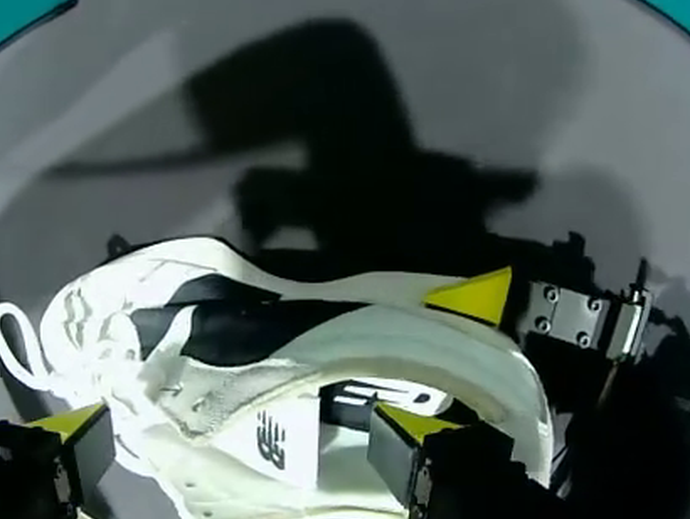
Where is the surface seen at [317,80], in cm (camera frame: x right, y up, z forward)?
(-1.0, 9.4, 17.2)

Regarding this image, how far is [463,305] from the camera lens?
0.138 metres

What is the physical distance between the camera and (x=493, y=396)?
0.104 meters

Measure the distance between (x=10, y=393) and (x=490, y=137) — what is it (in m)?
0.548

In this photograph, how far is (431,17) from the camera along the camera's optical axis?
157mm

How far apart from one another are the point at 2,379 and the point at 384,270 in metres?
0.473

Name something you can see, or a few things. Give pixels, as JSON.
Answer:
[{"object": "shoe", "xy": [238, 386]}]

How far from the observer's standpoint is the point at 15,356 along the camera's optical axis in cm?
25.4

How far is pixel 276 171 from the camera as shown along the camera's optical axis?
0.603 feet

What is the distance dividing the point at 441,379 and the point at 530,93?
6.04 inches

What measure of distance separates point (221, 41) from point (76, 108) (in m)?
0.125

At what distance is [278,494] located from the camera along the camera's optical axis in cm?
11.5

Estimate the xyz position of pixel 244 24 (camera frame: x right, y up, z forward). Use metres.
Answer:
(-0.048, 0.137, 0.168)

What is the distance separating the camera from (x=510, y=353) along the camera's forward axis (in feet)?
0.397

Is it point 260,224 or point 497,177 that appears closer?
point 497,177

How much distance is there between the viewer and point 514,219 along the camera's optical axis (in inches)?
6.80

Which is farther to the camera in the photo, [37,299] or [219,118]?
[37,299]

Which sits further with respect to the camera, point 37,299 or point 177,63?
point 37,299
